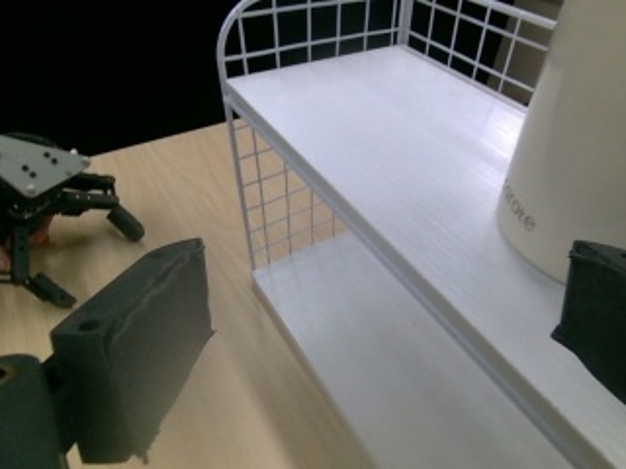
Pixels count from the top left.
Point (157,403) is less than 16 centimetres from camera, true? Reply YES or NO.
=> YES
What is the Euclidean distance between point (427,327) and point (157,403)? No need to be exact. Spell it out.
=> thirty-two centimetres
distance camera point (313,124)
No need to be exact. Spell it out.
=> twenty-four centimetres
Check the photo: how much farther is point (220,354) than point (490,126)? No need to be exact. Spell it out.
=> thirteen centimetres
What distance separates point (329,178) from the camera? No need to be exact. Spell it out.
=> twenty-one centimetres
How far is point (513,213) from where the picture was taken? No need to be exact. Spell it out.
=> sixteen centimetres
Is point (427,327) more distant from the camera than 60 centimetres? Reply YES or NO.
=> NO
In three-dimensional space, how far apart are point (490,126) and point (220,354)? No need to be exact. Spell it out.
=> twenty-eight centimetres
